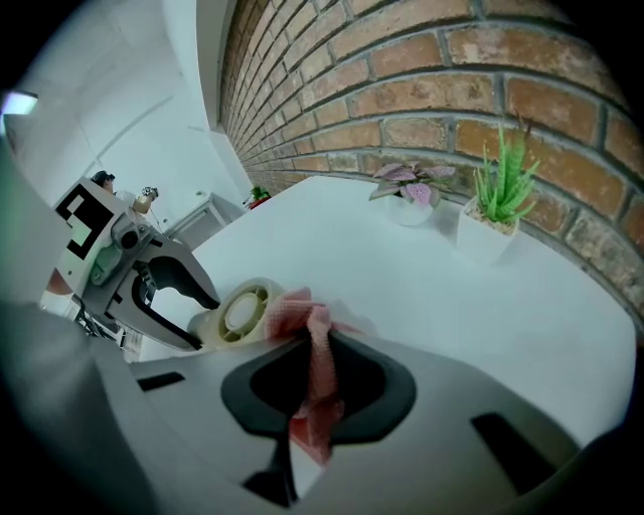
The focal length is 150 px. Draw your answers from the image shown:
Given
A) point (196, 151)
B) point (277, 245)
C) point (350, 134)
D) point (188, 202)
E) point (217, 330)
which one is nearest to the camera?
point (217, 330)

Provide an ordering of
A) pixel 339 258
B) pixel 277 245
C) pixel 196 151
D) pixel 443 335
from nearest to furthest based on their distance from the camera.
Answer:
pixel 443 335 → pixel 339 258 → pixel 277 245 → pixel 196 151

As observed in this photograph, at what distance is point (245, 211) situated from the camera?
1981 mm

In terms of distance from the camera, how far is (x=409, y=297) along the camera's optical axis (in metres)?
0.119

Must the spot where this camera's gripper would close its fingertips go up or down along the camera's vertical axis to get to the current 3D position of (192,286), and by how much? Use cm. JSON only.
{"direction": "up", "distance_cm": 1.9}

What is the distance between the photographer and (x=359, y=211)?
0.235m

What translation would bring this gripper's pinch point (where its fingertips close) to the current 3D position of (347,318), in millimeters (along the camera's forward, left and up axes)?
(18, -29, -2)

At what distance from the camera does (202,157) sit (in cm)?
134.6

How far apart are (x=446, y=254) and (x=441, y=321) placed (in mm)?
73

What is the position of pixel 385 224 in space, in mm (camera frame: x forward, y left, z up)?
(194, -86, 41)

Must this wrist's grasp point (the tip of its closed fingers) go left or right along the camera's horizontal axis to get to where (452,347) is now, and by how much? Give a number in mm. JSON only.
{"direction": "right", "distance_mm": 102}

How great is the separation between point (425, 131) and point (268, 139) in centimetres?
68.1

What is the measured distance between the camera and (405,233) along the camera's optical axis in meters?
0.172

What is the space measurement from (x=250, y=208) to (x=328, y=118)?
3.953ft

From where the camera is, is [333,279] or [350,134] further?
[350,134]

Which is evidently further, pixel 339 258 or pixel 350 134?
pixel 350 134

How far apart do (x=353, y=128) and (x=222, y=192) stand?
206.4 centimetres

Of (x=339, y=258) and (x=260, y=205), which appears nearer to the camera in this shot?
(x=339, y=258)

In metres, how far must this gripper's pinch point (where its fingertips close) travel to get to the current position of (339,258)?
0.091

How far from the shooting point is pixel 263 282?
0.440 feet

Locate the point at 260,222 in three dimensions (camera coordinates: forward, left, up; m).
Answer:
(0.329, 0.142, 0.073)

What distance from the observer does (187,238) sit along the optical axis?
1463 millimetres

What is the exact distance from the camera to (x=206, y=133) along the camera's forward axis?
1216 millimetres

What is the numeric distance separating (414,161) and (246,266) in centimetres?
31.9

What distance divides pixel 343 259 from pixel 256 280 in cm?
9.8

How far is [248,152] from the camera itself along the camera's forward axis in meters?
1.007

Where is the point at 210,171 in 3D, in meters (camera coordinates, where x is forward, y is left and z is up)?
(1.482, 1.370, 1.028)
